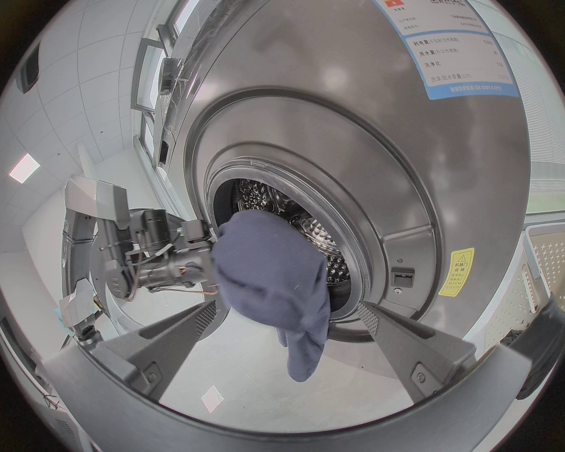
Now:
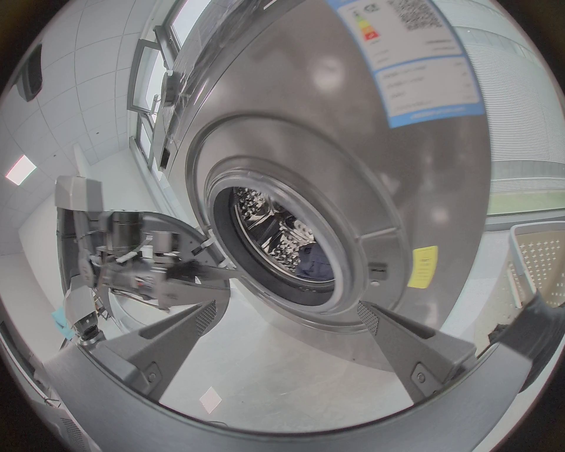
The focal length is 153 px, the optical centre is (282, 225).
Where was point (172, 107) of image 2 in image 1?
[169, 94]
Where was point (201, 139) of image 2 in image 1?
[200, 127]
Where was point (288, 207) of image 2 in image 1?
[298, 200]
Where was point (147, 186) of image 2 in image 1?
[152, 185]
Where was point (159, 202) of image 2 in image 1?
[164, 202]
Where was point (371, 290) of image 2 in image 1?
[392, 298]
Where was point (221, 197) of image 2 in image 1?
[222, 191]
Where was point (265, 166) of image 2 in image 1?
[271, 153]
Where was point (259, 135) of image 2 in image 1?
[264, 116]
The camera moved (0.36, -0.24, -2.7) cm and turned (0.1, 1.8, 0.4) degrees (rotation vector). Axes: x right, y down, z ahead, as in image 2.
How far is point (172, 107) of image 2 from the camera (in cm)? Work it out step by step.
Match in image 1: (169, 94)
Lens distortion: too large to triangulate
Depth by eye ≈ 16.7 cm
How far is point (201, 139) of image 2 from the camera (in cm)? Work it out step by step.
Match in image 1: (200, 127)
Lens distortion: too large to triangulate
Depth by eye ≈ 19.0 cm
